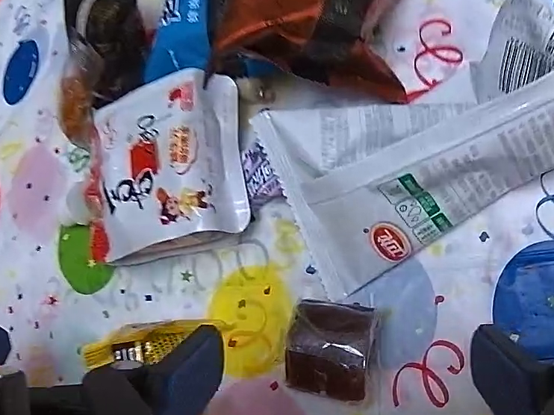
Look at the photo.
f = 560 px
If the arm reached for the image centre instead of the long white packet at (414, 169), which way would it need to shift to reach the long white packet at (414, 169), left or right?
Right.
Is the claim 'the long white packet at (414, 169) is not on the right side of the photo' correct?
No.
